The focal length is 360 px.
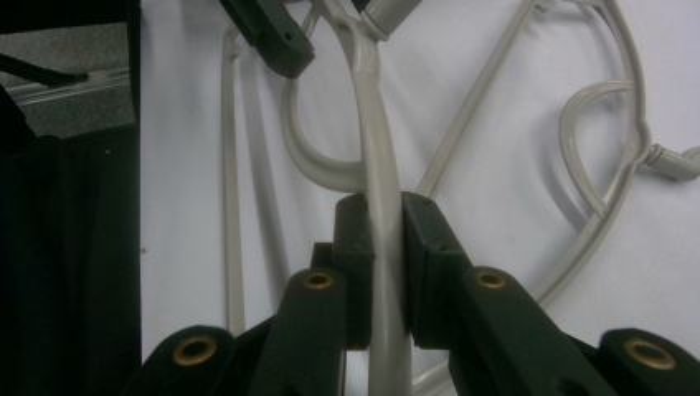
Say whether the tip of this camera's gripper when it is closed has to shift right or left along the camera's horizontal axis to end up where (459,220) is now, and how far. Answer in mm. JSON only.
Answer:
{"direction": "right", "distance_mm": 54}

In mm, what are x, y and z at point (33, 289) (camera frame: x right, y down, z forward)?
(-188, 55, 212)

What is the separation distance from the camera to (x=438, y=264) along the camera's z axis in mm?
72

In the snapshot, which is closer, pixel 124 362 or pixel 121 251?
pixel 124 362

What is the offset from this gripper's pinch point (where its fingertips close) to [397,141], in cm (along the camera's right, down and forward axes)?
(2.2, -4.4, 12.4)

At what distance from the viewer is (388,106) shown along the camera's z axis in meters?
0.252

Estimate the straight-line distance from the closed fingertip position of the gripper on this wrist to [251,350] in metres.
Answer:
0.062

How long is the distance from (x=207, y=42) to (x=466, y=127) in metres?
0.217

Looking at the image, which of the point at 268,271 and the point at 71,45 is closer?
the point at 268,271

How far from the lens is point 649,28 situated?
11.78 inches

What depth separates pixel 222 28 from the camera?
0.302 m

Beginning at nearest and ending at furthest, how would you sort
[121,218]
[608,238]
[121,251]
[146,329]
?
[146,329], [608,238], [121,251], [121,218]

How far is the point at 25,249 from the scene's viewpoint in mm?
226

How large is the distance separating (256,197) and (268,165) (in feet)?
0.078

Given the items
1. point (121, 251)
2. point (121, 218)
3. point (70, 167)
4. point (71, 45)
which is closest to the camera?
point (121, 251)

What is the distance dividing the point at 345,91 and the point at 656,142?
0.687 feet

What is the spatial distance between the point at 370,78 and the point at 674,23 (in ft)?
1.109

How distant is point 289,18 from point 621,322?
0.671 ft

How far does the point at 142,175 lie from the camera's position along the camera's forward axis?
223mm

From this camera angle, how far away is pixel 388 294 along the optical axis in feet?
0.272

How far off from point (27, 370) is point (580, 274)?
0.966 feet

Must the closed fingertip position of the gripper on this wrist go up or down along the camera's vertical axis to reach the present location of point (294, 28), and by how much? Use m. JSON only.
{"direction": "up", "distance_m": 0.070}

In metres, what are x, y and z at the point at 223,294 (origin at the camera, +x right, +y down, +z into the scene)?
(-0.064, 0.049, 0.183)

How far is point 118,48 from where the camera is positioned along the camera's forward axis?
1332 millimetres

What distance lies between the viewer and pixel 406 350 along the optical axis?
0.081m

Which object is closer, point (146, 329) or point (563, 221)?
point (146, 329)

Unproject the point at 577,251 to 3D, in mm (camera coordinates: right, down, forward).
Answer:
(122, 29, 191)
